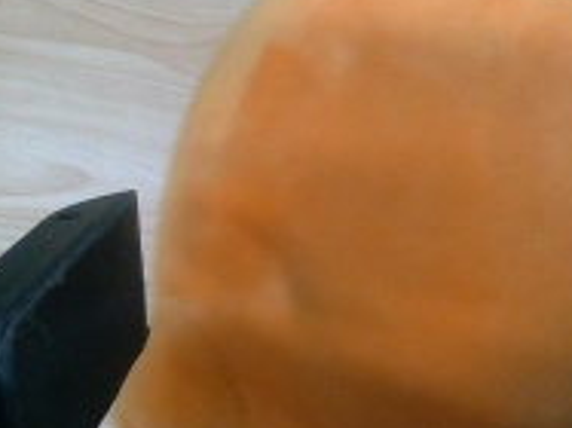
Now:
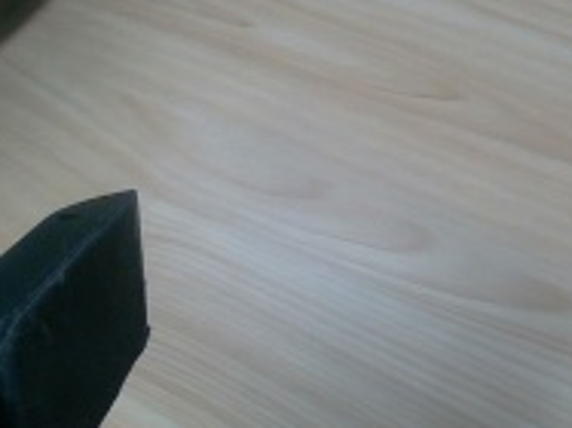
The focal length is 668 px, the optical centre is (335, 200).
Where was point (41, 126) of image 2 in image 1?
out of view
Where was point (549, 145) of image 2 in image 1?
[78, 32]
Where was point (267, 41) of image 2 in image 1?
out of view
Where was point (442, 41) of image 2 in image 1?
out of view
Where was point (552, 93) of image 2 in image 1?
out of view
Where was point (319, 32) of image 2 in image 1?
out of view
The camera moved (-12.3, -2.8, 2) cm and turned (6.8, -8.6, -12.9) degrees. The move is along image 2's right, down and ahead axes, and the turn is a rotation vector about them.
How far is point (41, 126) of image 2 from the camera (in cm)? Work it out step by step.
Match in image 1: out of view, so can't triangulate
Depth by eye ≈ 26.9 cm
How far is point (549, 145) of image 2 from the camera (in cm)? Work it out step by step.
Match in image 1: (78, 32)
Lens distortion: small
Corrected for the turn = (78, 32) rotated by (-6.8, 8.6, 12.9) degrees = (224, 80)
Shift in x = 224 - 549 = -325 px
Pixels from centre = 224 - 335 = -111 px
Depth = (focal length * move right - pixels from centre * move ahead) / shift = (668 * (-12.3) - (-111) * 2) / (-325) = (-8216.4 - (-222)) / (-325) = -7994.4 / (-325) = 24.6 cm
